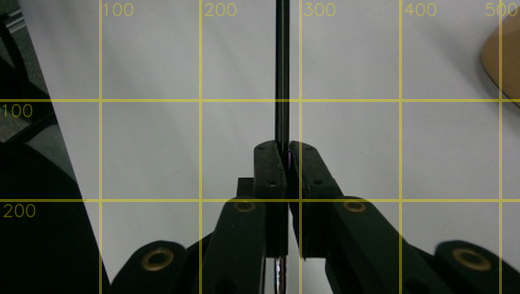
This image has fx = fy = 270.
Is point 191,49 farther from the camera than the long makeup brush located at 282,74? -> Yes.
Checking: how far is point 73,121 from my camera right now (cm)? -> 21.3 centimeters or so.
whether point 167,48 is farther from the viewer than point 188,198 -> Yes.
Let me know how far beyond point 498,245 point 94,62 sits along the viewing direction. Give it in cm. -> My estimate is 6.2 centimeters.
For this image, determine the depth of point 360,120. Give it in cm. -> Looks like 19.1 centimeters.
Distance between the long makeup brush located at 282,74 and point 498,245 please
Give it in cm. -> Roughly 18.0 centimeters in a straight line.
